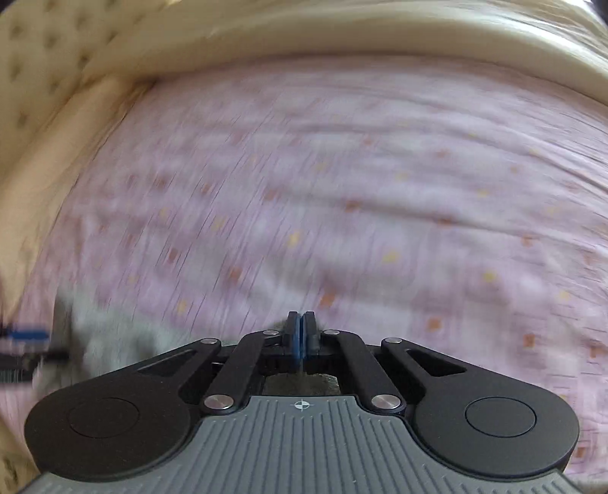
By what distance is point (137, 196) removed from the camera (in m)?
0.344

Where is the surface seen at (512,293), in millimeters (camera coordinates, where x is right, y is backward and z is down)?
(169, -179, 32)

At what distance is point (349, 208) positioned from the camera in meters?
0.252

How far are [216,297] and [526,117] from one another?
0.444 meters

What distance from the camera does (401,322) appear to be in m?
0.194

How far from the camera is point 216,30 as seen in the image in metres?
0.475

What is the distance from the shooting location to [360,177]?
0.267 m

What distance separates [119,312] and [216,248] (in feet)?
0.439

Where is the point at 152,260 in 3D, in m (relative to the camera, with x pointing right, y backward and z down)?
(-0.162, -0.279, 0.007)

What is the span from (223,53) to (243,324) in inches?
22.36

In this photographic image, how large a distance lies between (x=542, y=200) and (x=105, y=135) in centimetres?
80.3

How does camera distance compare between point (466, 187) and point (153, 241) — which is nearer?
point (466, 187)

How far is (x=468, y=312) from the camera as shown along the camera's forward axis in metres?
0.183

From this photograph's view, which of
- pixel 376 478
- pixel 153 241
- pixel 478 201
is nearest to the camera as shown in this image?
pixel 376 478

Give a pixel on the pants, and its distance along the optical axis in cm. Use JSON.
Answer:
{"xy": [110, 342], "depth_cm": 23.5}

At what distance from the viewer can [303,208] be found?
0.866ft

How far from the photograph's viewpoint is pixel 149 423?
4.5 centimetres

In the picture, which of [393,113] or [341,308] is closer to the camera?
[341,308]
